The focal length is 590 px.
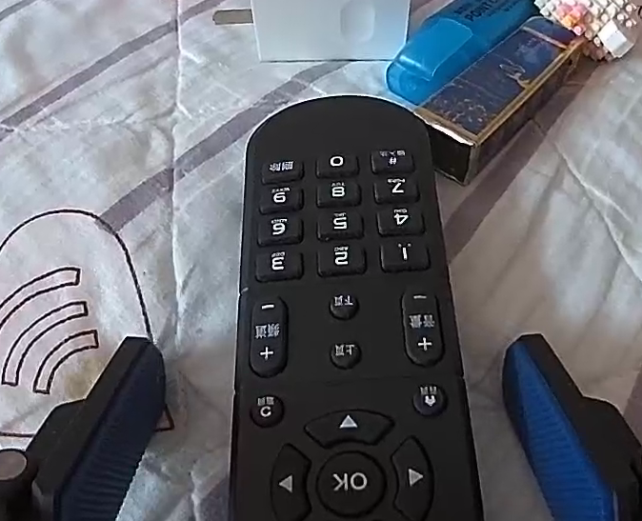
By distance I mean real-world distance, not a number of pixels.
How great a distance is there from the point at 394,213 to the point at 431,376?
0.125 feet

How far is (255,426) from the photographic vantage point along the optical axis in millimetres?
98

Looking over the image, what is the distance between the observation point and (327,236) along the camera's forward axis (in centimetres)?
12.2

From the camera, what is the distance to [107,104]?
6.57 inches

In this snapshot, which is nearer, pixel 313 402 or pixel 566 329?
pixel 313 402

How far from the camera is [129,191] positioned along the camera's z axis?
0.145m

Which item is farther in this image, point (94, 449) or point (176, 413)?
point (176, 413)

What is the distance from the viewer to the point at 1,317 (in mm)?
123

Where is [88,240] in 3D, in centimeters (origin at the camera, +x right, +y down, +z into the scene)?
(-5.7, -0.4, 13.6)

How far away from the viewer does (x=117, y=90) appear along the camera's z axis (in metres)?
0.171

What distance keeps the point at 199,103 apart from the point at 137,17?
6.2 centimetres

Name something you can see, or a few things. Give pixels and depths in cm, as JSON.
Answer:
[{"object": "brick model", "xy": [591, 0], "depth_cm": 16.5}, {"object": "white charger", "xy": [329, 0], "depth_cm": 16.2}, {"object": "blue highlighter", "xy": [467, 24], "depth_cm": 17.2}, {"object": "dark blue carton", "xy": [495, 110], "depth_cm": 14.7}, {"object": "black remote", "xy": [352, 424], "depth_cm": 9.7}]

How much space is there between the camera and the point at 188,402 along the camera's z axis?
0.113 m

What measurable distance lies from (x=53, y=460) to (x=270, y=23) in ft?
0.461

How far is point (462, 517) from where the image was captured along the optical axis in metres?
0.084

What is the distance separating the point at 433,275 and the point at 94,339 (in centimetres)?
7.3

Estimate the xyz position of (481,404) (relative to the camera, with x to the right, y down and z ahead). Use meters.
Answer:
(0.032, 0.029, 0.112)

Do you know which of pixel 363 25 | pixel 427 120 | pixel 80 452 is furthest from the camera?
pixel 363 25
